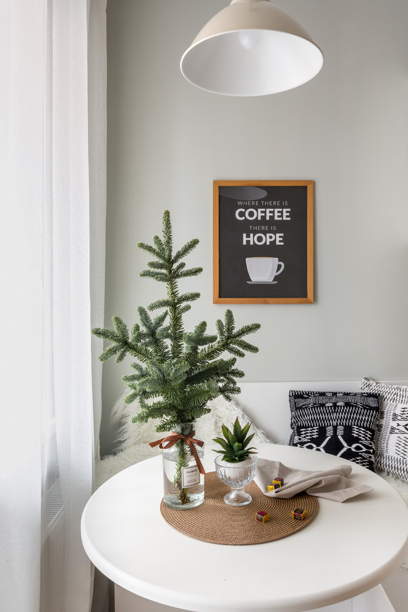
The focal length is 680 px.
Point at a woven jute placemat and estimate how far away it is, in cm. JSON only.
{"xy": [239, 517], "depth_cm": 166.4}
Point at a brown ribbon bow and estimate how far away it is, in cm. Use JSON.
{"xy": [188, 442], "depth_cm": 166.7}
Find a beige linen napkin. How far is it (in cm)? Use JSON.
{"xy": [308, 481], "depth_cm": 179.0}
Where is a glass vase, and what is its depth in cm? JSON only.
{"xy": [182, 472], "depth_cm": 168.5}
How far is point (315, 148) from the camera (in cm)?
290.5
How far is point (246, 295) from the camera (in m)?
2.879
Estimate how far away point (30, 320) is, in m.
1.755
